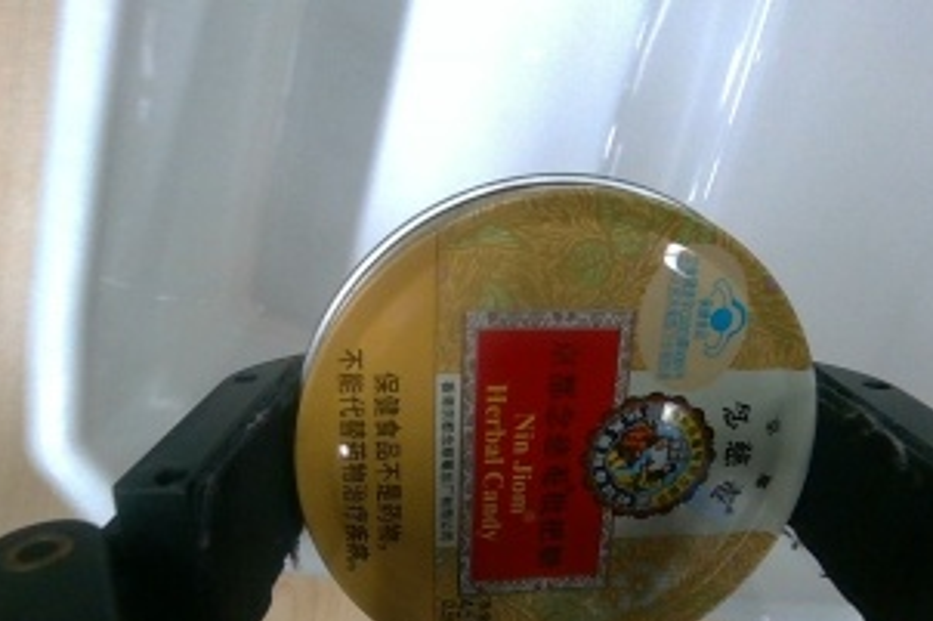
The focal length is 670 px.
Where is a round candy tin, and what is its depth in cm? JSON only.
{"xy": [557, 437], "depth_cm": 8.3}
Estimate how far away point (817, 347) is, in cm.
27.4
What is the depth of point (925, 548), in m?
0.073
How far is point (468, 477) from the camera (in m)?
0.084
